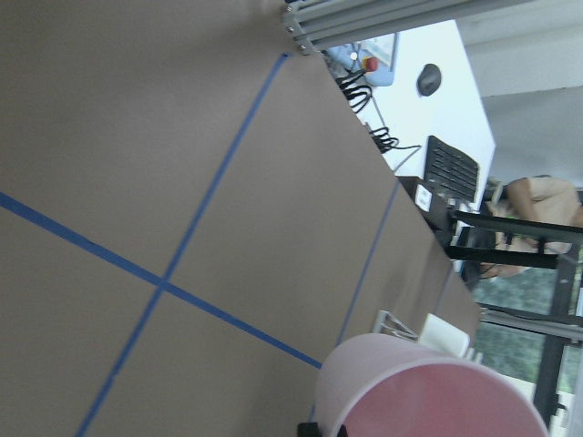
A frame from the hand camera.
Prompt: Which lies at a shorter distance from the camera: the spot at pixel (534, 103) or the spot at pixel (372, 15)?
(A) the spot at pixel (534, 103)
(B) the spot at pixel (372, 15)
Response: B

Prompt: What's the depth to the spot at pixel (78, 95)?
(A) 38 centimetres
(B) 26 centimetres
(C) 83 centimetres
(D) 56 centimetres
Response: A

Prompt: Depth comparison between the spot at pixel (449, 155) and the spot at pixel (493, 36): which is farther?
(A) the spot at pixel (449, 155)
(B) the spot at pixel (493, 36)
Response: B

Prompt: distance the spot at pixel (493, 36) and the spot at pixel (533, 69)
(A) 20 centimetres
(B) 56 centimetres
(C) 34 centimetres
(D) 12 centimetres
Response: C

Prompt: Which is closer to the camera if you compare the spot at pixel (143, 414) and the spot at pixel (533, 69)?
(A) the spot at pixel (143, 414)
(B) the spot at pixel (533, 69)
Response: A

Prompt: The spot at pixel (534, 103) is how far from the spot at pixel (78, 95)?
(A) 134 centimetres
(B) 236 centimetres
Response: B

